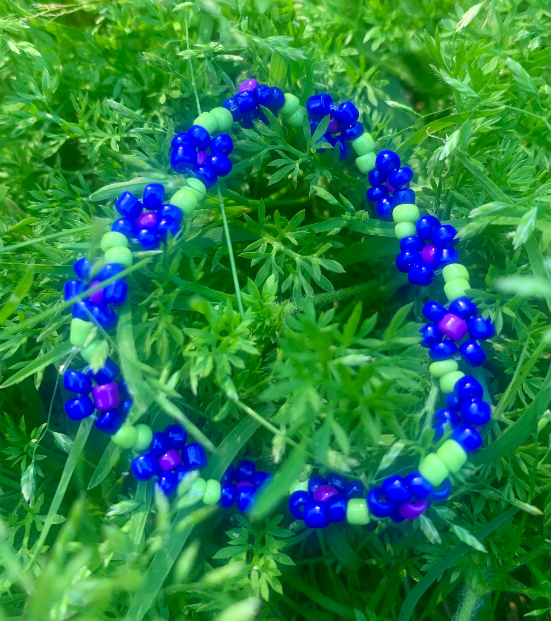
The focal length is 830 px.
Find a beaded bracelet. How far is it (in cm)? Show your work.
Pixel: (411, 259)
Edge pixels: (122, 194), (461, 464)
Apparent size = √((461 − 122)² + (464 − 194)²) = 433 px
Actual size ≈ 7.3 cm
Depth = focal length × actual size / apparent size = 830 × 7.3 / 433 = 14.0 cm
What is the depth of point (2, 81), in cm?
17.2
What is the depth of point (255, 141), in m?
0.149
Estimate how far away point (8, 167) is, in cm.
16.8
